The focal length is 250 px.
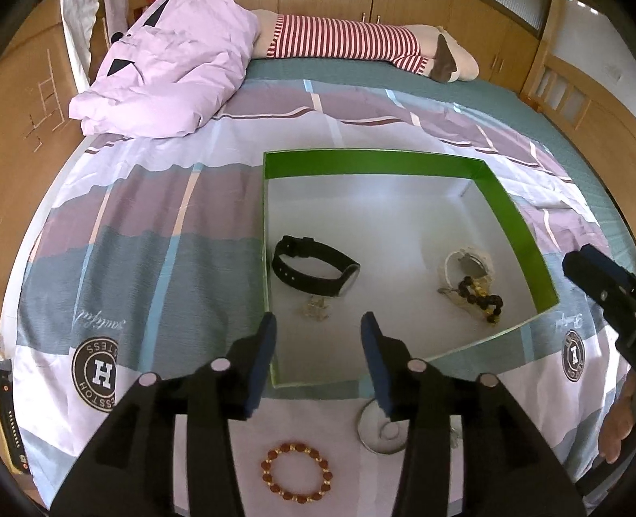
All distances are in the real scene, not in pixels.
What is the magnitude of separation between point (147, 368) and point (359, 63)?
3.062 ft

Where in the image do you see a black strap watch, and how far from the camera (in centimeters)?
[314,265], 24.8 centimeters

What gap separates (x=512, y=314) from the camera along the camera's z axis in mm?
229

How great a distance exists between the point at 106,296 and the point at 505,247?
475mm

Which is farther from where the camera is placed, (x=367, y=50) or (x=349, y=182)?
(x=367, y=50)

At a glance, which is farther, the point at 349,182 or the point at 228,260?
the point at 349,182

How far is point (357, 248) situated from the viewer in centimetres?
26.2

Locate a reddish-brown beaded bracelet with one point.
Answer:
(295,472)

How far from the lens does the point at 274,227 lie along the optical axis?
0.879 ft

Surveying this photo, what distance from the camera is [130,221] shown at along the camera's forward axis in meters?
0.256

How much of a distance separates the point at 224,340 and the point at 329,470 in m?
0.150

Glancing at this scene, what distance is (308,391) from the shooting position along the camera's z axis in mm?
190

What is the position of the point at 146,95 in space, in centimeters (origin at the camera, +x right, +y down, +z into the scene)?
(-29.7, -28.2, 28.5)

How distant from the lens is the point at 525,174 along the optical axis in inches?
15.48

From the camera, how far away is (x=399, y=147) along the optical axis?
36.3 centimetres

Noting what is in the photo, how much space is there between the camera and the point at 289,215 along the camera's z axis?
27.7 centimetres

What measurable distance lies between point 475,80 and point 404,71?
1.925 feet

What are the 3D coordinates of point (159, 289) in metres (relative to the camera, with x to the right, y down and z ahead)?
(-0.165, 0.033, 0.222)

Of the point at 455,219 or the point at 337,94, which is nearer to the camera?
the point at 455,219
